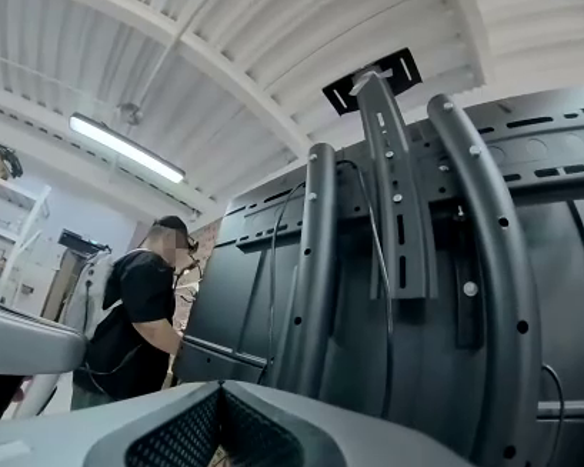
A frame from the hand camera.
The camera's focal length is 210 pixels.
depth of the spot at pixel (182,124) 186 cm
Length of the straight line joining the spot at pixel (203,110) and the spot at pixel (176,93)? 28 cm
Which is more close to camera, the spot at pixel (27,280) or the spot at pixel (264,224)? the spot at pixel (264,224)
